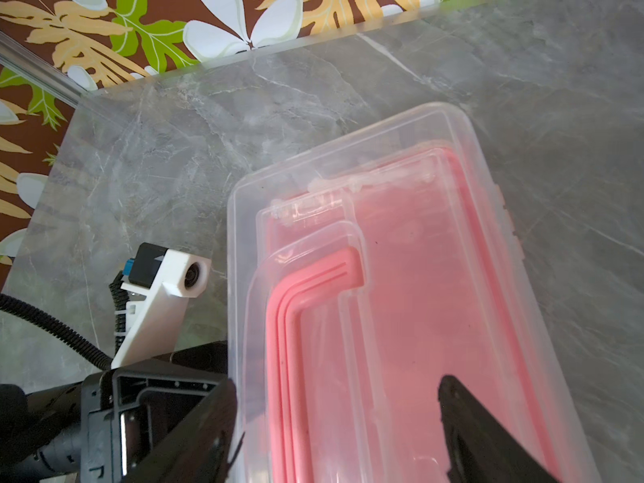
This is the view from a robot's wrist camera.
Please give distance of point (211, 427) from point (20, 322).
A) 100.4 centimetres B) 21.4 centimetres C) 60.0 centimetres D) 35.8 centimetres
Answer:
C
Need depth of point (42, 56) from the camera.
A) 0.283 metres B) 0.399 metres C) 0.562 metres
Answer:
C
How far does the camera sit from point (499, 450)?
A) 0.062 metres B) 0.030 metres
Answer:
A
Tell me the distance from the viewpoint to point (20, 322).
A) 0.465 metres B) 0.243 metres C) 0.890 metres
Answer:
A
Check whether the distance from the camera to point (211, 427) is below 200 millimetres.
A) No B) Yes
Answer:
B
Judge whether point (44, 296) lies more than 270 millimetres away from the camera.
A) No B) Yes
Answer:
B
